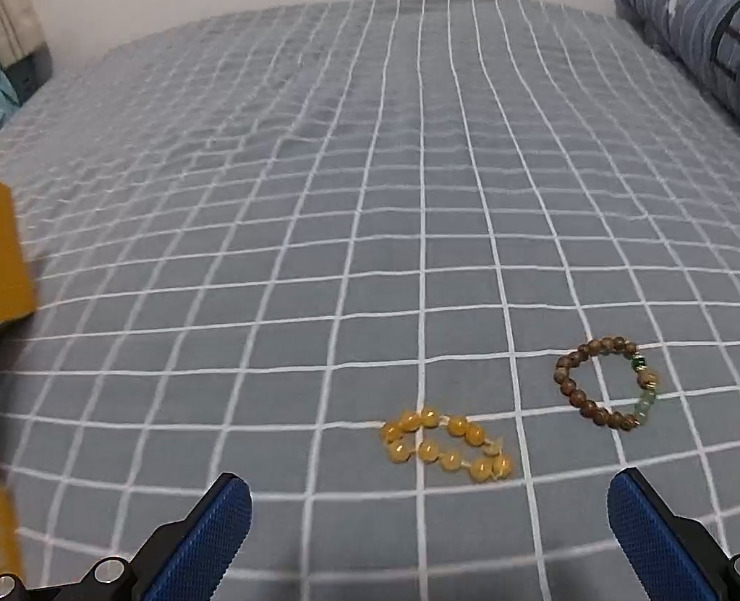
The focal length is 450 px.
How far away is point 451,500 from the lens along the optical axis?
0.581 feet

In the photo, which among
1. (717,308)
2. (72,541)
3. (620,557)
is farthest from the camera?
(717,308)

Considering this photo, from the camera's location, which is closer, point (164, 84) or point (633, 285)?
point (633, 285)

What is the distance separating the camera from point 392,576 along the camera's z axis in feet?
0.51

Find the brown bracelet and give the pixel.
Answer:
(605, 383)

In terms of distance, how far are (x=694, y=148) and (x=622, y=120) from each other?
10.3 cm

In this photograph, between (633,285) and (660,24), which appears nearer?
(633,285)

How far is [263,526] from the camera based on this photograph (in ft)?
0.57

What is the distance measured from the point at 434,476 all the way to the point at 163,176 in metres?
0.42

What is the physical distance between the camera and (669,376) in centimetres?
21.0

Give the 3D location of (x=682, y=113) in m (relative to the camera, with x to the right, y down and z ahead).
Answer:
(0.459, -0.308, 0.513)

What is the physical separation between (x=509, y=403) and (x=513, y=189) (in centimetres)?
22.1

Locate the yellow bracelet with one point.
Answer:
(448, 448)

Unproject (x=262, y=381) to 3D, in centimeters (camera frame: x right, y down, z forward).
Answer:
(-5.8, 4.2, 23.3)

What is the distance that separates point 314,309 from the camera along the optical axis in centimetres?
27.1

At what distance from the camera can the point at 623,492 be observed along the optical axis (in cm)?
8.9

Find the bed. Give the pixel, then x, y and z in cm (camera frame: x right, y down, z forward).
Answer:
(359,172), at (-1.1, -11.6, 39.2)

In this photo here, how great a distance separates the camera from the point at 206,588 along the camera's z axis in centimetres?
7.7

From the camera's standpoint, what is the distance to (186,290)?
0.30m

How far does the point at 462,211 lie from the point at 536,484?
222 millimetres
